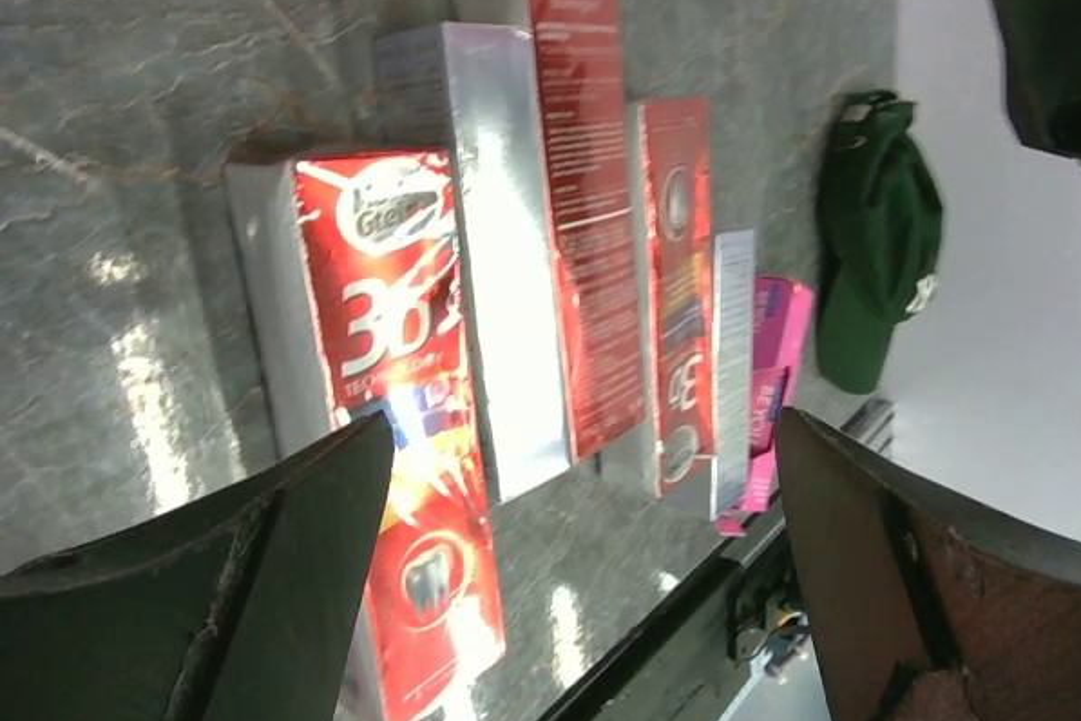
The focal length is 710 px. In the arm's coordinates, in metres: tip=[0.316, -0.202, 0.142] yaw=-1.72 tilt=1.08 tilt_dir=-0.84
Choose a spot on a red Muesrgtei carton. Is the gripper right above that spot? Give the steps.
Red Muesrgtei carton: at (569, 9)
Where the gripper would land: (337, 376)
Gap right in the picture ≈ 0.099 m
Gap up in the picture ≈ 0.126 m
Picture right, in the arm's axes = (cos(yaw), sin(yaw)) = (cos(-1.72), sin(-1.72)) = (-0.149, -0.989)
Picture up, in the arm's axes = (-sin(yaw), cos(yaw)) = (0.989, -0.149)
Move = gap right × picture right + gap up × picture up = 0.099 × (-0.149, -0.989) + 0.126 × (0.989, -0.149) = (0.110, -0.117) m
Target = tip + move = (0.316, -0.202) + (0.110, -0.117) = (0.426, -0.319) m
Distance to move = √(0.110² + (-0.117)²) = 0.161 m
Lined up (within 0.02 m)? 0.161 ≥ 0.02, so no
